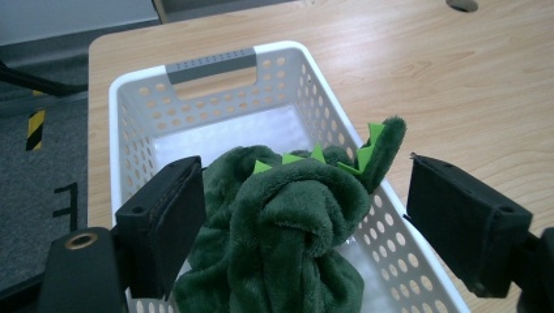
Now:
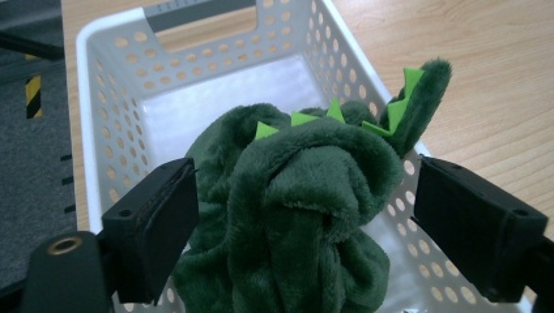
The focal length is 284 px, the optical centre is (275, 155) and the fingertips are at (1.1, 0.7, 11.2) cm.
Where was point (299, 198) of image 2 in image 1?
[286, 219]
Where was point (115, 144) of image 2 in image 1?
[133, 174]
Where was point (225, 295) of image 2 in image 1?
[221, 307]
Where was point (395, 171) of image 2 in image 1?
[362, 202]
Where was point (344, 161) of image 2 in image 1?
[322, 191]
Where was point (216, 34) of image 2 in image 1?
[221, 86]
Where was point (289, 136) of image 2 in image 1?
[280, 171]
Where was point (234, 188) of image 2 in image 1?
[236, 211]
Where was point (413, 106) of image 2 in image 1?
[377, 151]
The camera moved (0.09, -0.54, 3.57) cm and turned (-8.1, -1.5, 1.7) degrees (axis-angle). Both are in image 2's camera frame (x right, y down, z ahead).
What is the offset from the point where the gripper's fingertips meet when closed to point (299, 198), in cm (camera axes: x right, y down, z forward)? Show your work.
In image 1: (286, 219)
Lens distortion: small
With the camera's turn undone = (286, 219) rotated by (8.1, 1.5, -1.7) degrees = (294, 177)
Shift in y = 177 - 198 = -21 px
Pixels from centre = 177 - 155 = 22 px
Depth = (focal length * move down - pixels from centre * move ahead) / shift = (284 * (-0.54) - 22 * 3.57) / (-21) = (-153.36 - 78.54) / (-21) = -231.9 / (-21) = 11.0 cm
Right of the camera = (x - centre x) * depth / focal length = (299 - 275) * 11.0 / 284 = 0.9 cm
Down from the camera = (y - centre y) * depth / focal length = (198 - 155) * 11.0 / 284 = 1.7 cm
Offset = (right, down, depth) - fingertips = (0.9, 1.7, 11.0) - (1.1, 0.7, 11.2) = (-0.2, 1.0, -0.2) cm
Would the fingertips close on that exact spot? yes
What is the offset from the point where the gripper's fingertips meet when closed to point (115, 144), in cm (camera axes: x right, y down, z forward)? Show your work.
In image 1: (133, 174)
Lens distortion: small
With the camera's turn undone = (133, 174) rotated by (8.1, 1.5, -1.7) degrees = (142, 138)
Shift in x = 142 - 115 = 27 px
Pixels from centre = 142 - 275 = -133 px
Depth = (focal length * move right - pixels from centre * move ahead) / shift = (284 * 0.09 - (-133) * 3.57) / 27 = (25.56 - (-474.81)) / 27 = 500.37 / 27 = 18.5 cm
Right of the camera = (x - centre x) * depth / focal length = (115 - 275) * 18.5 / 284 = -10.4 cm
Down from the camera = (y - centre y) * depth / focal length = (144 - 155) * 18.5 / 284 = -0.7 cm
Offset = (right, down, depth) - fingertips = (-10.4, -0.7, 18.5) - (1.1, 0.7, 11.2) = (-11.5, -1.4, 7.3) cm
Would the fingertips close on that exact spot? no
